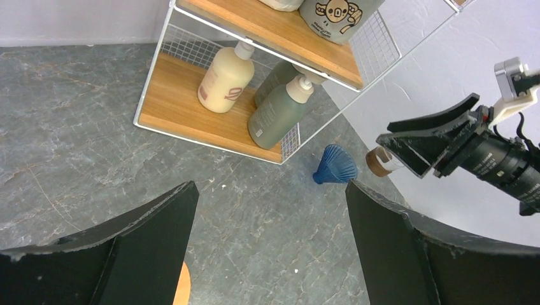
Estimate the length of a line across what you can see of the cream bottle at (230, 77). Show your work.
Actual span ≈ 7.4 cm
Opposite edges: (209, 66), (246, 86)
Apparent span = √((246 − 209)² + (86 − 66)²) = 42 px
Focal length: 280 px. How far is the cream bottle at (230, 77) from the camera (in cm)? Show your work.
Distance from the camera = focal length × actual span ÷ apparent span = 280 × 7.4 ÷ 42 = 49.3 cm
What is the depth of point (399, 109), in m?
0.792
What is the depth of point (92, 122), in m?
0.435
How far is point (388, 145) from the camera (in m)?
0.386
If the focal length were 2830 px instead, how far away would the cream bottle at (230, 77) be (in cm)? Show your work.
Distance from the camera = focal length × actual span ÷ apparent span = 2830 × 7.4 ÷ 42 = 498.6 cm
